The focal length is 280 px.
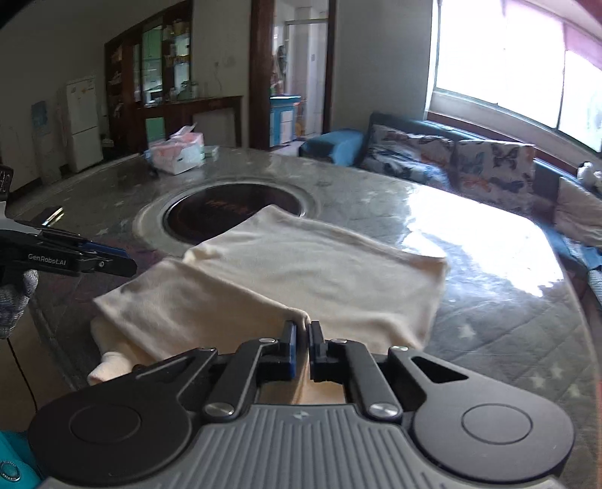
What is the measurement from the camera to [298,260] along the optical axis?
32.6 cm

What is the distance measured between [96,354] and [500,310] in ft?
1.424

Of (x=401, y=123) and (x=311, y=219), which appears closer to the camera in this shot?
(x=311, y=219)

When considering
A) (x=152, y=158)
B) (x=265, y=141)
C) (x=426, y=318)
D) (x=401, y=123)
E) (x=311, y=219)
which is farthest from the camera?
(x=265, y=141)

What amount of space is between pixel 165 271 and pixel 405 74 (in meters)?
2.184

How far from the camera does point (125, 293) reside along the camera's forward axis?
0.782 feet

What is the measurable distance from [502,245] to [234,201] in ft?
1.584

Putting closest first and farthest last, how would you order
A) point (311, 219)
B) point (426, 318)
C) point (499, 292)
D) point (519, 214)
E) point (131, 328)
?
point (131, 328) < point (426, 318) < point (499, 292) < point (311, 219) < point (519, 214)

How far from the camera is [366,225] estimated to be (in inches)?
16.45

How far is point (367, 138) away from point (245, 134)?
1.301m

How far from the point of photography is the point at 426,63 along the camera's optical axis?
5.000 ft

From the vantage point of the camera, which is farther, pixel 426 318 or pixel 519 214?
pixel 519 214

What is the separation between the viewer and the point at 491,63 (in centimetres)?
166.6

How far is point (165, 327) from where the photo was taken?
0.191m

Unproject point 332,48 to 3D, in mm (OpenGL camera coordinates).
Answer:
(239, 1708, -1752)

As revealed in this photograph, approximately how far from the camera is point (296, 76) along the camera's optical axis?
3.743 meters

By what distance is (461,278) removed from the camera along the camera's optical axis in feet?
1.035

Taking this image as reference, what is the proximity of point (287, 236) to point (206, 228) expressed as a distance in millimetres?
129

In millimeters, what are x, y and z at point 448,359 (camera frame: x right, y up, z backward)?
(132, -89, -217)

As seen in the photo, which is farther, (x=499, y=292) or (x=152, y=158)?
(x=152, y=158)

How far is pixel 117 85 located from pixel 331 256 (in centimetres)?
463.5

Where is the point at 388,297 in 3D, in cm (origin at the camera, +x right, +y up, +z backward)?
(8.9, -3.7, -27.7)

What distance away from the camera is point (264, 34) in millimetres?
1935
